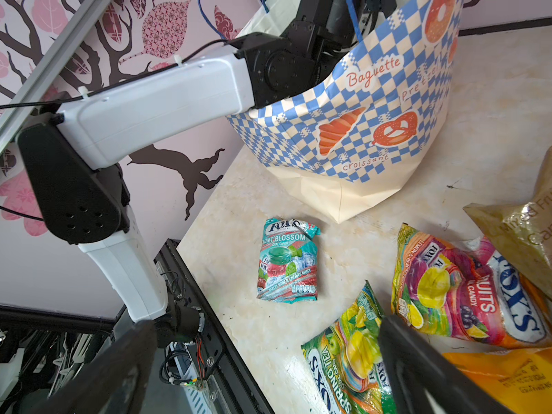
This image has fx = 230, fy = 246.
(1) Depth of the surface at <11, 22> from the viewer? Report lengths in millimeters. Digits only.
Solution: 395
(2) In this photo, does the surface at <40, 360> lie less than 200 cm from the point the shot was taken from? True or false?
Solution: true
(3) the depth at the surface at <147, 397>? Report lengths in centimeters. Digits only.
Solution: 50.8
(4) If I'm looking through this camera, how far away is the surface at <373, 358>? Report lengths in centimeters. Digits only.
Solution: 28.6
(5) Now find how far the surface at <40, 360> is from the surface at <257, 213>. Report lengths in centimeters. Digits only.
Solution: 108.1
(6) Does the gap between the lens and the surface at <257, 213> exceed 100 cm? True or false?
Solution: false
